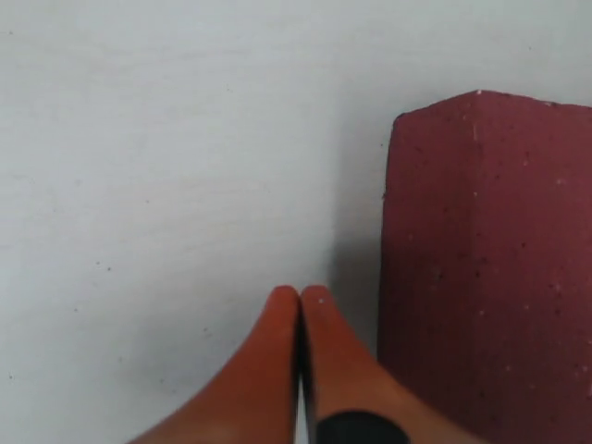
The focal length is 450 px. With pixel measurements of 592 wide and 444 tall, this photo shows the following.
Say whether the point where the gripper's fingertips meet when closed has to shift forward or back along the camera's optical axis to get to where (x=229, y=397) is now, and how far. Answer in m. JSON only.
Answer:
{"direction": "back", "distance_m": 0.050}

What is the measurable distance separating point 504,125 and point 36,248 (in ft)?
0.47

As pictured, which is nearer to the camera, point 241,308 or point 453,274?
point 453,274

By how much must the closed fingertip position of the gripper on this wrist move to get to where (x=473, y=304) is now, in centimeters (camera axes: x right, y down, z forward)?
(4.7, -0.4, 0.5)

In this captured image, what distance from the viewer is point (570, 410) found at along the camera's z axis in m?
0.13

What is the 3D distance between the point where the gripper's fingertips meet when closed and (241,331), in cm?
4.6

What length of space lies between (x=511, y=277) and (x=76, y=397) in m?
0.13

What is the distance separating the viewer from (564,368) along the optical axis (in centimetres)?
13.3

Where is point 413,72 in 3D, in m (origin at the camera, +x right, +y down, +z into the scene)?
(0.047, -0.051, 0.182)

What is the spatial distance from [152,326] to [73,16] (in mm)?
100

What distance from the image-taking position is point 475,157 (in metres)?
0.13

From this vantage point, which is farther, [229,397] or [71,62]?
[71,62]

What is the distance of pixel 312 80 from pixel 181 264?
0.264 feet

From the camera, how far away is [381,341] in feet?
0.56

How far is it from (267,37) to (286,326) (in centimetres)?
10.9

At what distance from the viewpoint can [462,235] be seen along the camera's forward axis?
0.13 metres

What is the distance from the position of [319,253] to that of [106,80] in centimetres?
9.2

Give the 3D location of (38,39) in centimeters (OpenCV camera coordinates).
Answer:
(-7.7, -4.9, 13.9)

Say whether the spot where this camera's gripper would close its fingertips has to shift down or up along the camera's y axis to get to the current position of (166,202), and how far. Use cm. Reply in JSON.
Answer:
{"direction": "up", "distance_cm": 3.2}

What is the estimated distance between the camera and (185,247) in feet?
0.50

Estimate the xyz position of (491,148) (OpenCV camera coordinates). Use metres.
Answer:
(0.057, -0.015, 0.133)

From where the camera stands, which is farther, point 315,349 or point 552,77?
point 552,77

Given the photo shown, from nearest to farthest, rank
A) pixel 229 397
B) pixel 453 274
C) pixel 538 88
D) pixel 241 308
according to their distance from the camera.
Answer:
pixel 229 397, pixel 453 274, pixel 241 308, pixel 538 88

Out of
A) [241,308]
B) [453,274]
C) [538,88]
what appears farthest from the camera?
[538,88]

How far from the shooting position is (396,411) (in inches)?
2.56

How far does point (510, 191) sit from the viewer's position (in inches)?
5.21

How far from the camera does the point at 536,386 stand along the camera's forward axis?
0.423 feet
